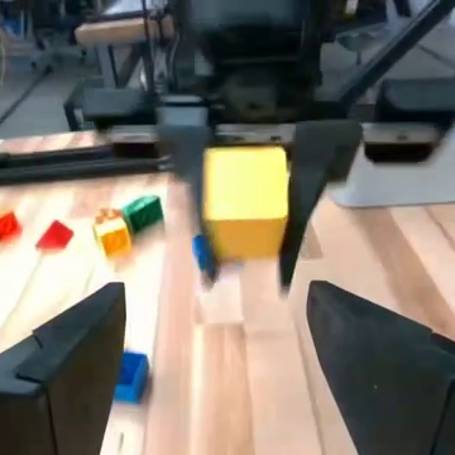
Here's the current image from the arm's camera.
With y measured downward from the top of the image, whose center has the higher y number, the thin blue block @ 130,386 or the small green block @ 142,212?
the thin blue block
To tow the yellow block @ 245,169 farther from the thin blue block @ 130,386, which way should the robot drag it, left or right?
right
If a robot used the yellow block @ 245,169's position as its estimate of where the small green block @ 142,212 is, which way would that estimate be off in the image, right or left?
right
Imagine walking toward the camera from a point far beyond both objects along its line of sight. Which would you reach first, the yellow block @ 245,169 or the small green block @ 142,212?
the small green block
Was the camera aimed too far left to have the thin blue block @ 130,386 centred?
no
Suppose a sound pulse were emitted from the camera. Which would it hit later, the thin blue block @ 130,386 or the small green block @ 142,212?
the small green block
